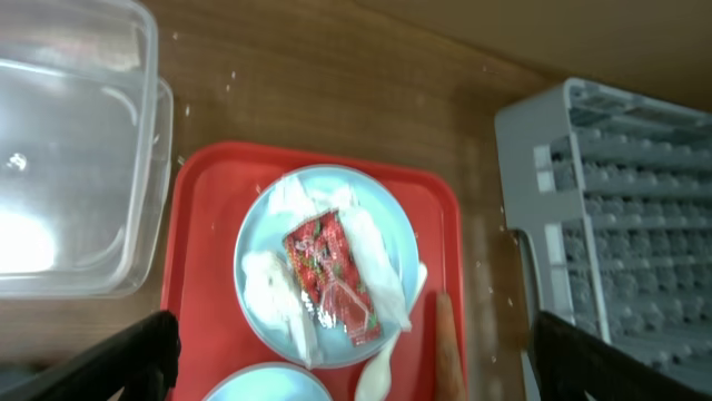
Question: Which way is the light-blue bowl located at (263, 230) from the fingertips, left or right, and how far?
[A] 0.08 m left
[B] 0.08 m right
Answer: [A] 0.08 m left

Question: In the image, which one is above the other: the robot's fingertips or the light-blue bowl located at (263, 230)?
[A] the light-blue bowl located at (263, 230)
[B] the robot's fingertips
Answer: [A] the light-blue bowl located at (263, 230)

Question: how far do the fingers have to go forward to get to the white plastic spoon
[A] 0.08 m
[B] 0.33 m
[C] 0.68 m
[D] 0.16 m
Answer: [D] 0.16 m

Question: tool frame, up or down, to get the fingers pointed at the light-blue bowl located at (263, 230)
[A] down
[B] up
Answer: [A] down

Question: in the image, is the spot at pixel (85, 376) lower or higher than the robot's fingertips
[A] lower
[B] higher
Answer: [A] lower

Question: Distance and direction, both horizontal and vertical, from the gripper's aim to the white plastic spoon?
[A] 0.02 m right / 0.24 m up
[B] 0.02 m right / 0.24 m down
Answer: [B] 0.02 m right / 0.24 m down

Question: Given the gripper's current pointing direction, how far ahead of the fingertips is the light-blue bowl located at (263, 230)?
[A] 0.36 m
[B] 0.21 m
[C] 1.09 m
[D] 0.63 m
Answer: [B] 0.21 m

